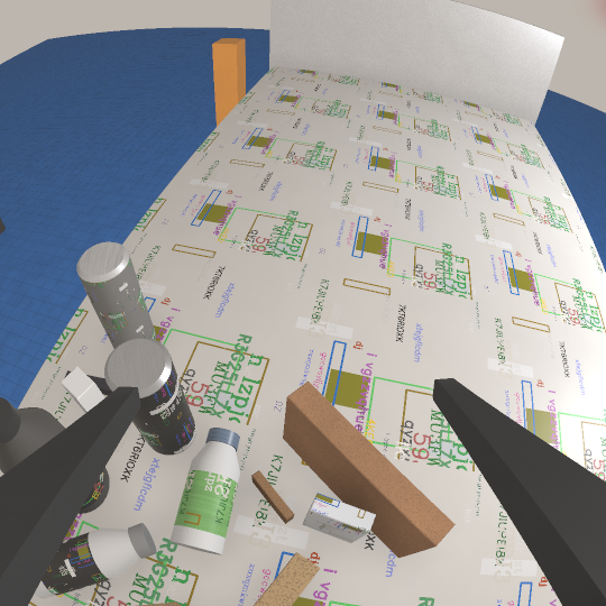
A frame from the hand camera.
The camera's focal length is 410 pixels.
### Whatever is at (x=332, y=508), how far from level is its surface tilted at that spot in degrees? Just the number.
0

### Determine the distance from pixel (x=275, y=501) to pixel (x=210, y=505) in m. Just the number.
0.058

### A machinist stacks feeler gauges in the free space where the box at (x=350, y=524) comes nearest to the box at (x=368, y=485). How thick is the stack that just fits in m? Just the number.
0.008

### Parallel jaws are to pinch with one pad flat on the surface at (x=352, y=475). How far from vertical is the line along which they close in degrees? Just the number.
90

